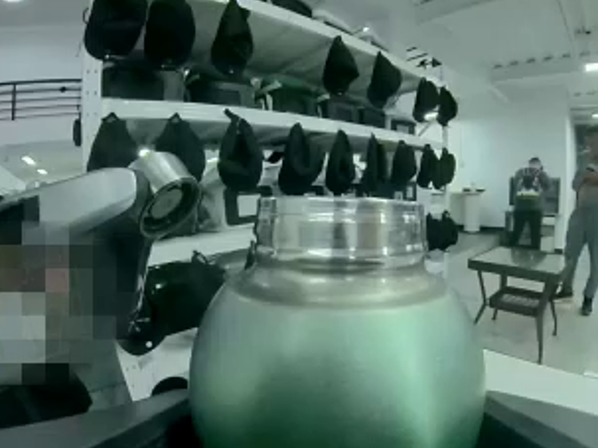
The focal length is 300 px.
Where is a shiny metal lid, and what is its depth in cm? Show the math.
Location: (362, 245)
Edges: (338, 265), (341, 198)
Apparent size = sqrt((341 - 338)^2 + (265 - 198)^2) = 67 px
Real size ≈ 1.4 cm
Distance from the camera = focal length * real size / apparent size = 300 * 1.4 / 67 = 6.3 cm
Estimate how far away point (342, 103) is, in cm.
141.0
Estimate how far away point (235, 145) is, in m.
0.872
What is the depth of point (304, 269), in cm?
6.2
